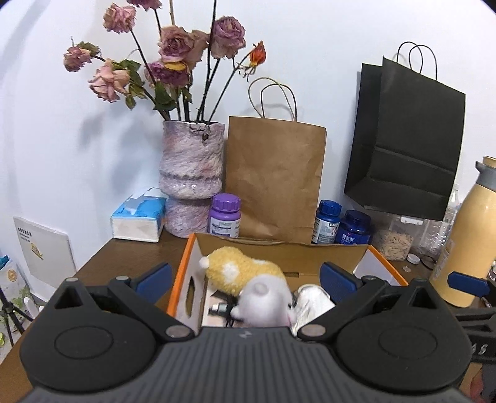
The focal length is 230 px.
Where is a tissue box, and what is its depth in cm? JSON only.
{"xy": [138, 219], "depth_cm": 42.3}
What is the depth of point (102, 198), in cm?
59.1
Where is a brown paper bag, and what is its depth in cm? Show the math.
Pixel: (274, 161)
Endpoints: (226, 155), (322, 165)
Size in pixels = √((322 - 226)² + (165 - 155)²) = 97 px
Physical size ≈ 20.3 cm
Depth = focal length × physical size / size in pixels = 230 × 20.3 / 97 = 48.1 cm
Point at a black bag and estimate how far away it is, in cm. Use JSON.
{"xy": [409, 125], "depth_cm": 37.5}
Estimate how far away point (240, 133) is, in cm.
46.2
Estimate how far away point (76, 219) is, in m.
0.624
